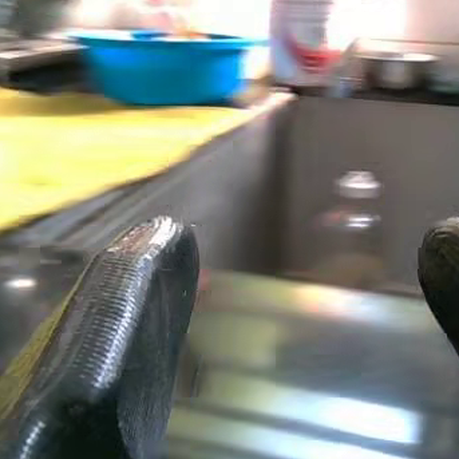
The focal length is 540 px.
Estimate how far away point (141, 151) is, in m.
0.323
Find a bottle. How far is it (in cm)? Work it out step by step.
Location: (348, 230)
Opposite edges: (316, 230), (380, 230)
Span in pixels = 380 - 316 = 64 px
True span ≈ 6.5 cm
Depth = focal length * true span / span in pixels = 540 * 6.5 / 64 = 54.8 cm
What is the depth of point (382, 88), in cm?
57.1
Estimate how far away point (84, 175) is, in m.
0.274
